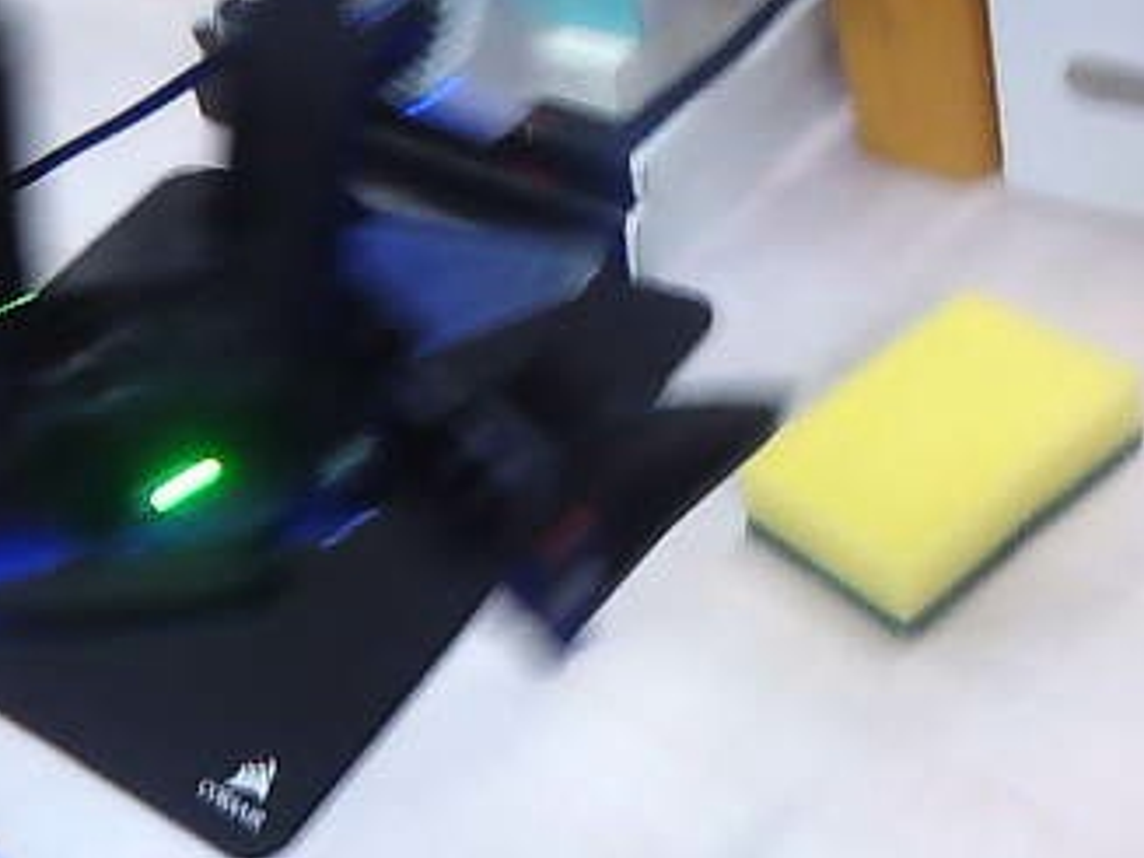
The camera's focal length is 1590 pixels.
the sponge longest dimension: 106 mm
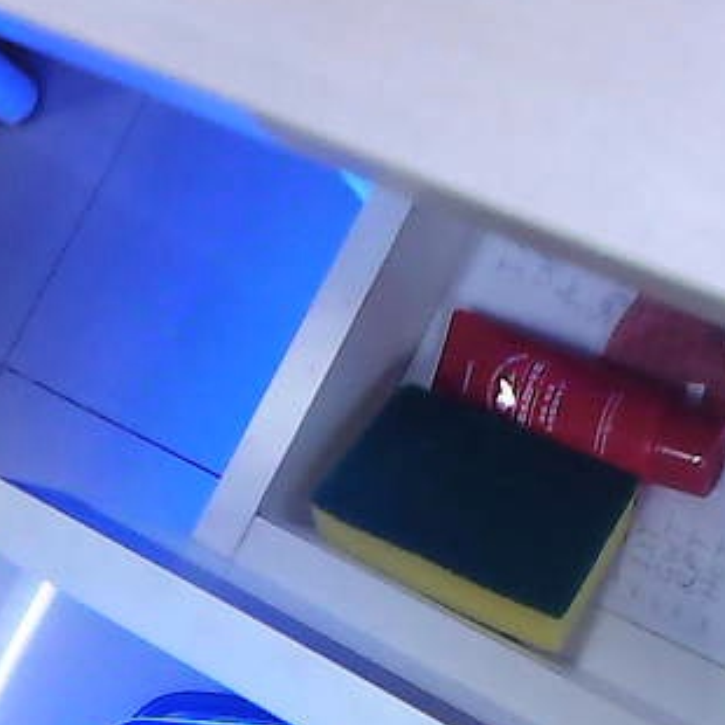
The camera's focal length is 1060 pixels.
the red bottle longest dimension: 122 mm
